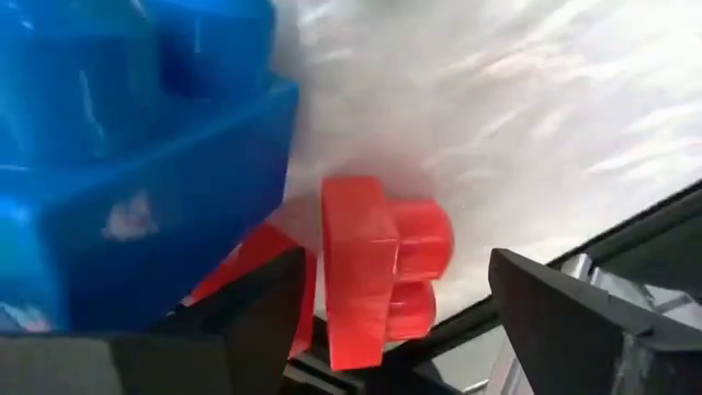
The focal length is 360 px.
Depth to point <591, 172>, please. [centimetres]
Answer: 11.9
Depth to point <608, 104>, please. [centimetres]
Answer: 10.5
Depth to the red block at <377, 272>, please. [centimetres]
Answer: 10.2
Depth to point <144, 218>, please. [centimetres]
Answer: 6.5
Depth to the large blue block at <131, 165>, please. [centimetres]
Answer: 6.0
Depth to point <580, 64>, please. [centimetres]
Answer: 9.7
